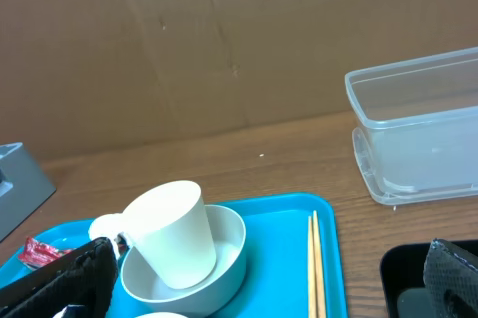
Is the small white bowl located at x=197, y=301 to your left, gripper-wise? yes
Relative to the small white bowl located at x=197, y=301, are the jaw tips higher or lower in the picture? The jaw tips are higher in the picture.
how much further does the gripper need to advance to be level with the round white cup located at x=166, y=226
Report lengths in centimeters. That'd be 14.4 centimeters.
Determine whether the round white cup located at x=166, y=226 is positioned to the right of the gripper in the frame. no
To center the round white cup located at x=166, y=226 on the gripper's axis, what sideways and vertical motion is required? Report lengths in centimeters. You'd move 8.7 centimeters to the left and 11.1 centimeters down.
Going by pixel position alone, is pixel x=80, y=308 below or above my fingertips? In the frame, pixel x=80, y=308 is below the fingertips.
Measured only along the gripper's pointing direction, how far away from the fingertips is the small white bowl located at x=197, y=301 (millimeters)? About 115 millimeters along the axis.
